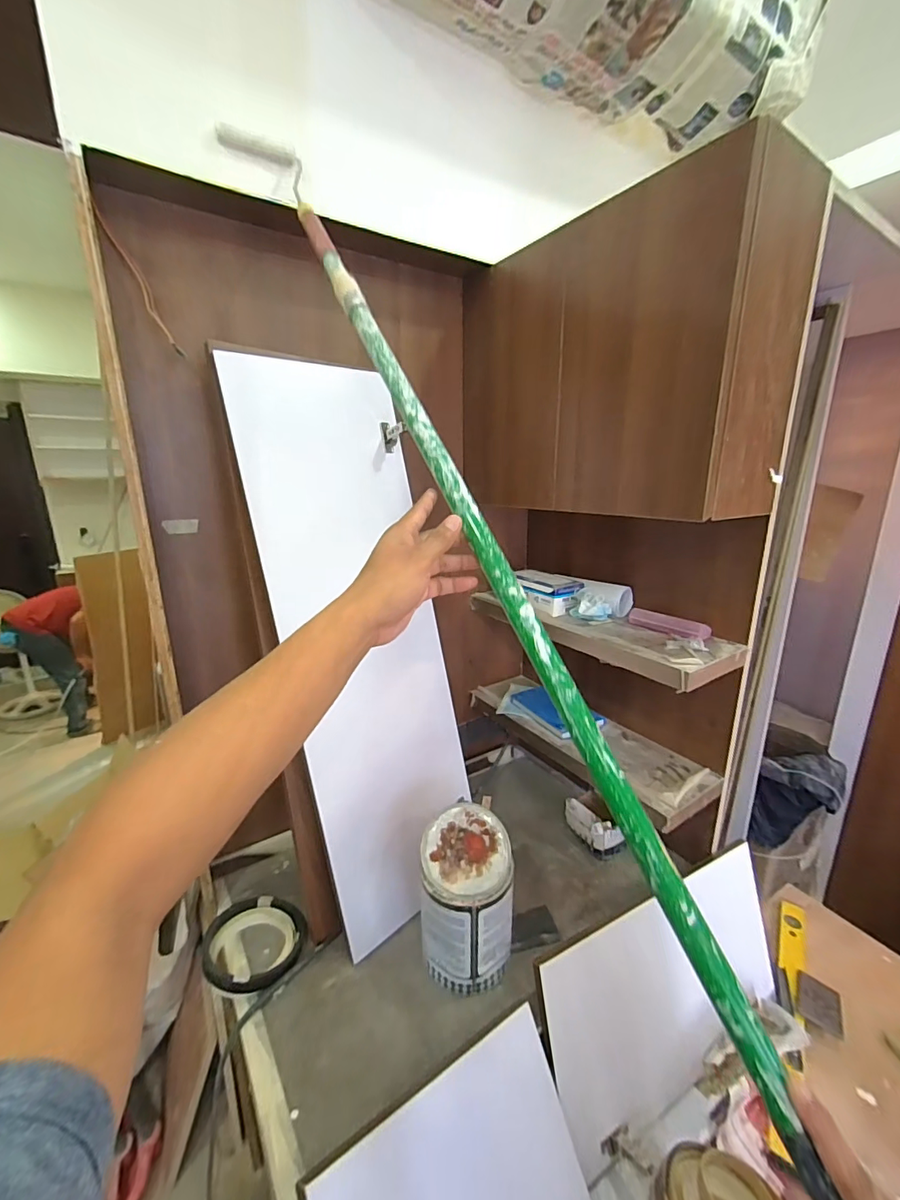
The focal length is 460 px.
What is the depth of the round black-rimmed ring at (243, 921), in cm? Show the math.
Opposite edges: (201, 944), (305, 944)
Actual span ≈ 19.5 cm
Apparent span = 305 − 201 = 104 px
Distance = focal length × actual span / apparent span = 460 × 19.5 / 104 = 86.2 cm
